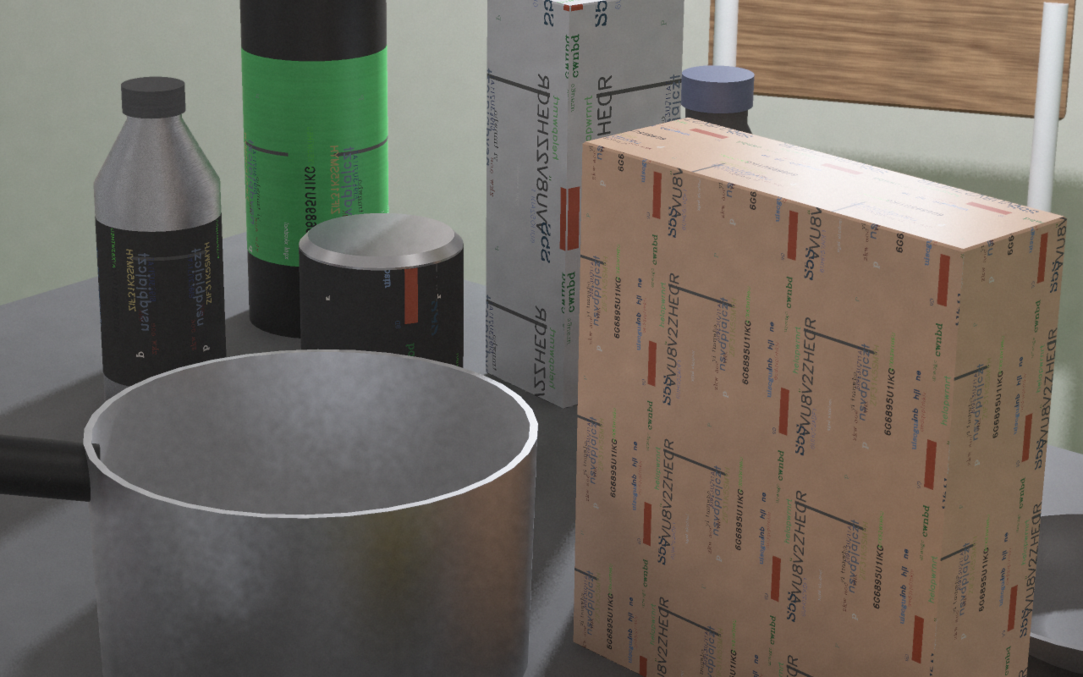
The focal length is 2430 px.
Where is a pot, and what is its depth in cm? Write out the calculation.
Location: (303, 569)
Edges: (89, 513), (533, 513)
Size in pixels = 533 - 89 = 444 px
Real size ≈ 16.3 cm
Distance from the camera = focal length × real size / size in pixels = 2430 × 16.3 / 444 = 89.2 cm
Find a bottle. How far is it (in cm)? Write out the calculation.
Location: (157, 242)
Edges: (96, 240), (221, 235)
Size in pixels = √((221 - 96)² + (240 - 235)²) = 125 px
Real size ≈ 5.9 cm
Distance from the camera = focal length × real size / size in pixels = 2430 × 5.9 / 125 = 114.7 cm
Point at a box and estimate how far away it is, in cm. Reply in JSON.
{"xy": [806, 412], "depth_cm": 83.5}
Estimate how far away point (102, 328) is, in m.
1.179
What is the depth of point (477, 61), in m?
3.529
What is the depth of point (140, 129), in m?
1.145
